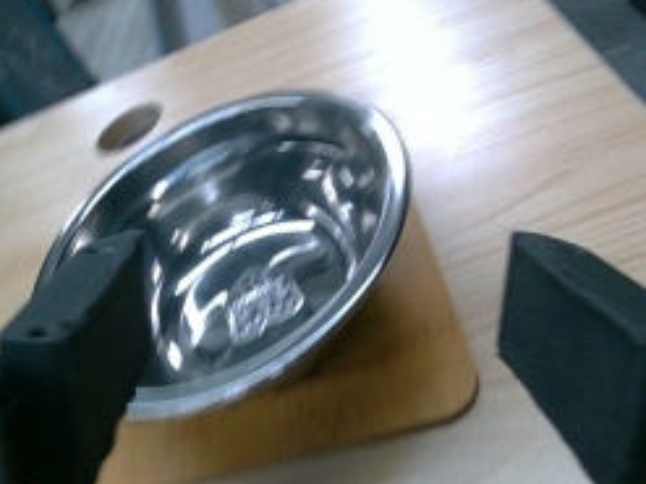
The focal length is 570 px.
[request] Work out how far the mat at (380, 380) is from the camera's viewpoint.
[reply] 17.9 centimetres
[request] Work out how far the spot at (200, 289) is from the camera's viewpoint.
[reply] 22.2 centimetres
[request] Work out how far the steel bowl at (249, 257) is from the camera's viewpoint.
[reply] 22.4 centimetres
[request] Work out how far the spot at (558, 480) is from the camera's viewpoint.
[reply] 14.8 centimetres
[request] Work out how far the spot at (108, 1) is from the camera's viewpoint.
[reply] 256.3 centimetres
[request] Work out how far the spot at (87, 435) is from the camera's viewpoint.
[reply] 7.4 centimetres
